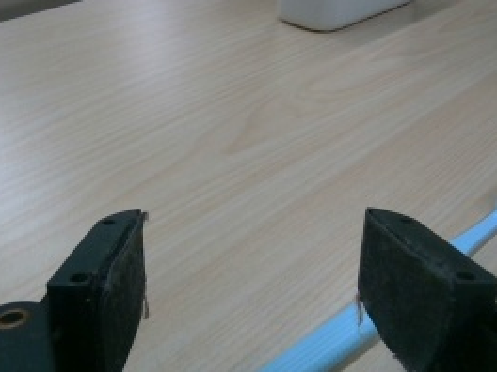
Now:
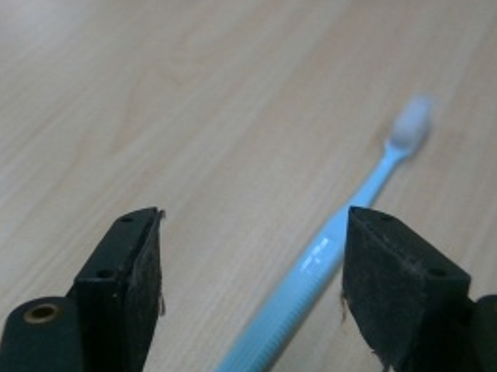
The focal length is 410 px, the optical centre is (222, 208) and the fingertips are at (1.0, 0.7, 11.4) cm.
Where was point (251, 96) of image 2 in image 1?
[365, 137]
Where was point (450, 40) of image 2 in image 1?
out of view
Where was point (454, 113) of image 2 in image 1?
out of view
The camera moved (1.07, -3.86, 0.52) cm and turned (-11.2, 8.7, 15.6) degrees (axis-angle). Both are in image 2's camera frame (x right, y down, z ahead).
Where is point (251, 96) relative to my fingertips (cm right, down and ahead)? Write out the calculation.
Match in image 1: (365, 137)
Lens distortion: small
With the camera's turn undone = (365, 137) rotated by (11.2, -8.7, -15.6) degrees = (270, 26)
Disparity in y = 26 - 96 = -70 px
Pixels from centre = 26 - 208 = -182 px
Depth = (focal length * move down - pixels from centre * move ahead) / disparity = (410 * (-3.86) - (-182) * 0.52) / (-70) = (-1582.6 - (-94.64)) / (-70) = -1487.96 / (-70) = 21.3 cm
Right of the camera = (x - centre x) * depth / focal length = (251 - 222) * 21.3 / 410 = 1.5 cm
Down from the camera = (y - centre y) * depth / focal length = (96 - 208) * 21.3 / 410 = -5.8 cm
Offset = (right, down, depth) - fingertips = (1.5, -5.8, 21.3) - (1.0, 0.7, 11.4) = (0.5, -6.5, 9.9) cm
Between the fingers? no
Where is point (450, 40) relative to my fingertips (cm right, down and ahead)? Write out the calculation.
Match in image 1: out of view, so can't triangulate
Estimated depth ≈ 21.9 cm
Right of the camera ≈ 12.3 cm
Down from the camera ≈ -9.1 cm
Offset = (right, down, depth) - fingertips = (12.3, -9.1, 21.9) - (1.0, 0.7, 11.4) = (11.3, -9.8, 10.5) cm
Between the fingers? no
